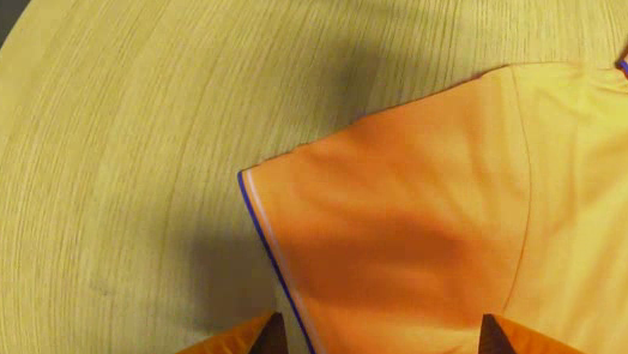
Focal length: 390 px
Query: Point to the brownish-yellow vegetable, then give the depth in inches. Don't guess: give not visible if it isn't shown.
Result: not visible
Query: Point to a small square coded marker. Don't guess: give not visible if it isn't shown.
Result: not visible
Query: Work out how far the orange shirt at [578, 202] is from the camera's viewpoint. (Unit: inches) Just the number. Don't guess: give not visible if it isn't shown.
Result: 6.5
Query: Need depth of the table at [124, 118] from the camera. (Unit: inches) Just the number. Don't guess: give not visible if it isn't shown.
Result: 7.4
